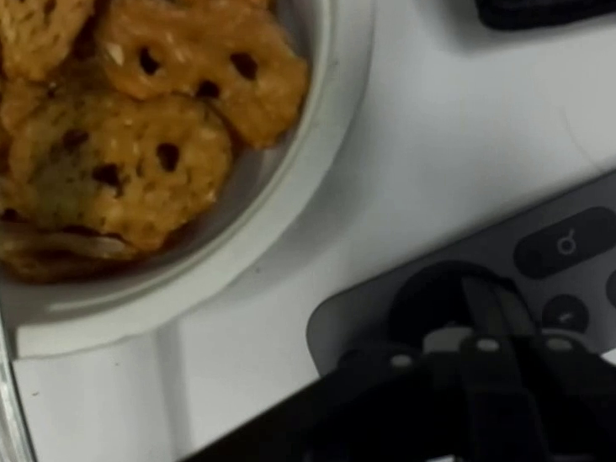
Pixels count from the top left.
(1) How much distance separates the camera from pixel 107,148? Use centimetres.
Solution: 17.2
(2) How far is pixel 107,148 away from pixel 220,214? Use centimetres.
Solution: 3.5
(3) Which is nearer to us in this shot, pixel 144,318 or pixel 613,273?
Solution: pixel 144,318
